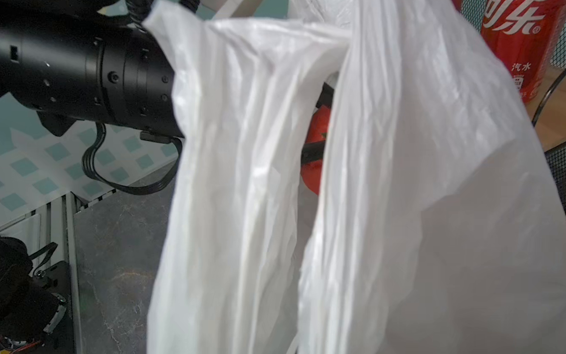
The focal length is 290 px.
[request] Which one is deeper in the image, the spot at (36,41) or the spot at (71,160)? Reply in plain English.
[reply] Seen from the camera, of the spot at (71,160) and the spot at (36,41) the further one is the spot at (71,160).
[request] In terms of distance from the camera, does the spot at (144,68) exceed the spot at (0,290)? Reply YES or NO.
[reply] NO
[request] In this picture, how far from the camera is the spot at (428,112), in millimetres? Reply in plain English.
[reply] In camera coordinates, the spot at (428,112) has a depth of 74 mm.
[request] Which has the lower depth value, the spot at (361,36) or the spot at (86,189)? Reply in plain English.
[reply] Of the spot at (86,189) and the spot at (361,36), the one nearer the lens is the spot at (361,36).
